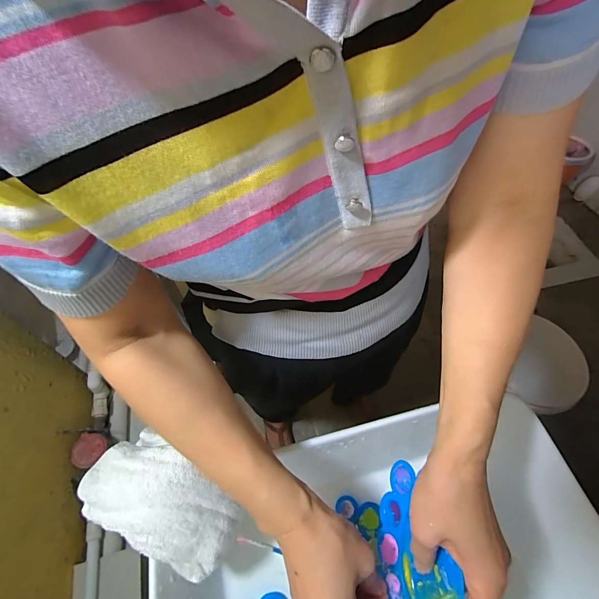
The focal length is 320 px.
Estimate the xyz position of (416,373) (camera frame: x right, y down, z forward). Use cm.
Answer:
(39.6, 24.9, 108.7)

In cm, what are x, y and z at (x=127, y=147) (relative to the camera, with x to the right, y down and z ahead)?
(-8.4, -7.4, 15.7)

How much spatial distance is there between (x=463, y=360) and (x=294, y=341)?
6.48 inches

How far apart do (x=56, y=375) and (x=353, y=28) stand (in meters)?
0.977

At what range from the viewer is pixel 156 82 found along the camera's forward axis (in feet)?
0.477

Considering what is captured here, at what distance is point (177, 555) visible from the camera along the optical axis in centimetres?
29.6

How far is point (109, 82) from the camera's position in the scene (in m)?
0.142

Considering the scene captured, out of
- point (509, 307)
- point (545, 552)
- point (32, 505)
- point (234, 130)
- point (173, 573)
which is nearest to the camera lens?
point (234, 130)

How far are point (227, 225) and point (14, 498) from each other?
31.58 inches

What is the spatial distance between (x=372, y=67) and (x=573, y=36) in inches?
4.82

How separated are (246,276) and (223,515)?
267 millimetres

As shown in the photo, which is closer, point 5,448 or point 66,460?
point 5,448

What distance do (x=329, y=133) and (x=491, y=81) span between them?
0.097 meters

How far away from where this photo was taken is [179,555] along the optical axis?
29.7 cm

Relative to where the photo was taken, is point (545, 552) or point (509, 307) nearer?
point (509, 307)

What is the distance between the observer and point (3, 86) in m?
0.129

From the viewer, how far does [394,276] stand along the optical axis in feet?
1.128

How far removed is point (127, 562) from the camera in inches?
30.34

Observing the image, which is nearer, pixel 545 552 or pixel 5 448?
pixel 545 552

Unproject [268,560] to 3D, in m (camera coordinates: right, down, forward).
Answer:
(-0.039, 0.327, 0.402)

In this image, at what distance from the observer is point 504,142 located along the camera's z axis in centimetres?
24.7

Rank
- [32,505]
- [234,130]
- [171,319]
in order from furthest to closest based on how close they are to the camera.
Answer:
[32,505], [171,319], [234,130]

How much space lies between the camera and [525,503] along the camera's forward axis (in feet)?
1.361
